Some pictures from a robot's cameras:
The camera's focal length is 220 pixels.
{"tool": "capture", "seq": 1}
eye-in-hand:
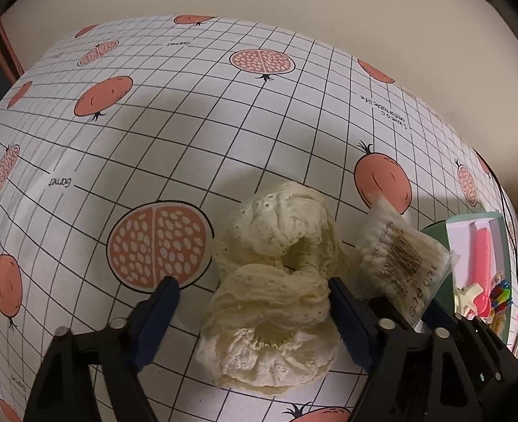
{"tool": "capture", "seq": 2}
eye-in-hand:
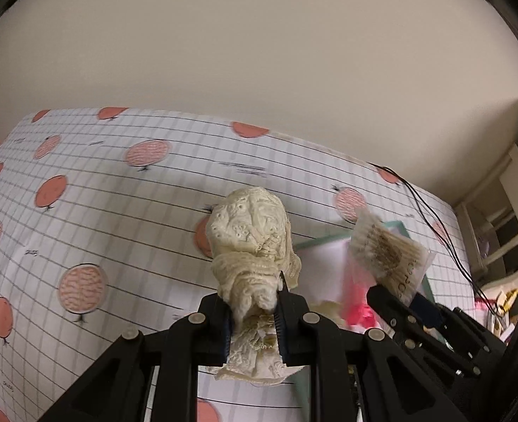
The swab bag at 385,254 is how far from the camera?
Around 5.6 inches
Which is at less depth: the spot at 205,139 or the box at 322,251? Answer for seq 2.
The box at 322,251
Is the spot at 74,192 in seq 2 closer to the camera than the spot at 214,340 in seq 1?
No
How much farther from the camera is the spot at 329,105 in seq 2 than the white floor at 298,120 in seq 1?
7.6 inches
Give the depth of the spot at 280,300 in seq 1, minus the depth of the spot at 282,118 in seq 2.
-12.5 inches
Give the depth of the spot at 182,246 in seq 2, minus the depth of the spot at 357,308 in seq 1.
6.0 inches
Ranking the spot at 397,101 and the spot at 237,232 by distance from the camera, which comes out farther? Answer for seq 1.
The spot at 397,101
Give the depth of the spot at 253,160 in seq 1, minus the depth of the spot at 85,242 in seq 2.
-1.8 inches
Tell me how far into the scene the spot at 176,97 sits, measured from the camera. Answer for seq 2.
Around 14.7 inches
